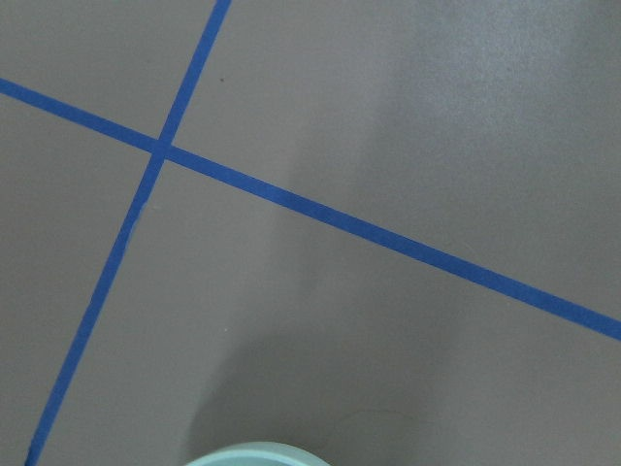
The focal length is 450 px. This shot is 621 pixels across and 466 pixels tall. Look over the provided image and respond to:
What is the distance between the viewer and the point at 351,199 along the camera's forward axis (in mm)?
275

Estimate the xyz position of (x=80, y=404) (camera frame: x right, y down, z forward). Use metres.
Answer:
(-0.152, 0.114, 0.294)

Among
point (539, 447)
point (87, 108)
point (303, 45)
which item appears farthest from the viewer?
point (87, 108)

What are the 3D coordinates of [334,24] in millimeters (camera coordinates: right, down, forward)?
(15, -131, 284)

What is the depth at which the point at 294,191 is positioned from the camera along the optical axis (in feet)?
0.922

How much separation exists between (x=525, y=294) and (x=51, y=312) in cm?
30.1

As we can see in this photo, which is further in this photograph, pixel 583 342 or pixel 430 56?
pixel 430 56

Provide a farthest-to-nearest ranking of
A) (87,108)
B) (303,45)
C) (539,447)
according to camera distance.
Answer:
(87,108) → (303,45) → (539,447)

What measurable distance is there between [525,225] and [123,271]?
0.252m

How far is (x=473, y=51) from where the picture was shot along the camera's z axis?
0.885 ft

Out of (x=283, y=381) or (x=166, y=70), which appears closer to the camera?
(x=283, y=381)

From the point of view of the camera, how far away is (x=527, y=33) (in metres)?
0.266

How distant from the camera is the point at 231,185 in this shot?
0.287m

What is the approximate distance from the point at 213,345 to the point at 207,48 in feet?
0.634

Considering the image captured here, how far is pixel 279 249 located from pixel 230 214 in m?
0.040

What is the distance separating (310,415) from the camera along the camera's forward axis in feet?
0.889

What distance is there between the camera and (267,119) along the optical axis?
286 mm

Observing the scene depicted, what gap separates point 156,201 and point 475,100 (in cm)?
21.0

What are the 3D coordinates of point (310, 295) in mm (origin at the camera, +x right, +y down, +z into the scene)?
(0, 39, 275)

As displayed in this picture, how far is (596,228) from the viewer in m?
0.254

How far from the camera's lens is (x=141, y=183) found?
0.973 feet

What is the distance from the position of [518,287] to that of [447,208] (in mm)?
61
